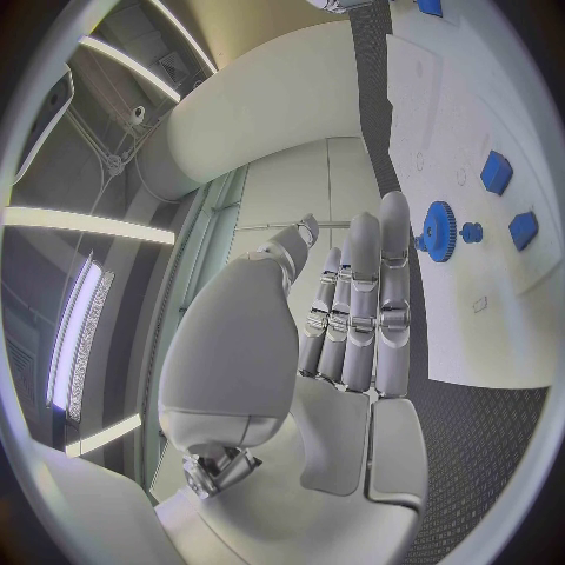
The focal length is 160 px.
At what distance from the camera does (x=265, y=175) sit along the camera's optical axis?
156.6 cm

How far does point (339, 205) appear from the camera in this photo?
122.6 cm

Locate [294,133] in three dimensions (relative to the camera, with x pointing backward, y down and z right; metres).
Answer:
(-1.113, -1.005, 0.085)

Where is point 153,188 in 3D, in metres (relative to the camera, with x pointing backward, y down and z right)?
(-1.440, -0.931, -1.596)

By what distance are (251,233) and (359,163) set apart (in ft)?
3.810

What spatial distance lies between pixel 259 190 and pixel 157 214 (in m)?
1.421

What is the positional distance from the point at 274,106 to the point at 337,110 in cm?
47.3

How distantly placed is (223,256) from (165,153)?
1134 millimetres

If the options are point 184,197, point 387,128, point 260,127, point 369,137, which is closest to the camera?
point 387,128

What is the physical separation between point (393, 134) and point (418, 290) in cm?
24.5

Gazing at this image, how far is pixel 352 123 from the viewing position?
980 mm

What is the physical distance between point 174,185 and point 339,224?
1827 millimetres

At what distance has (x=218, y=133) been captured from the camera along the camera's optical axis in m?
1.074

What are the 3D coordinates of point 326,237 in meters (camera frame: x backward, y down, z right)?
(-1.207, -0.295, 0.327)

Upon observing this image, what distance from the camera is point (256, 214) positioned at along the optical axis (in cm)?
148.8

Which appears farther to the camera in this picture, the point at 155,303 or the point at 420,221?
the point at 155,303

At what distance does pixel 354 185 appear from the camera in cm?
121.4

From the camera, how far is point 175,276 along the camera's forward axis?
1.658 m

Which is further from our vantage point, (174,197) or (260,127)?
(174,197)

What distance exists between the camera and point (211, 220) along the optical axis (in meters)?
2.075

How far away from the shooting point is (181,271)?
5.724 feet

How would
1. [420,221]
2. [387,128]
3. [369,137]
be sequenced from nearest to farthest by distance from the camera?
1. [420,221]
2. [387,128]
3. [369,137]

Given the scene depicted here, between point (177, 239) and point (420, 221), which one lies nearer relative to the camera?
point (420, 221)
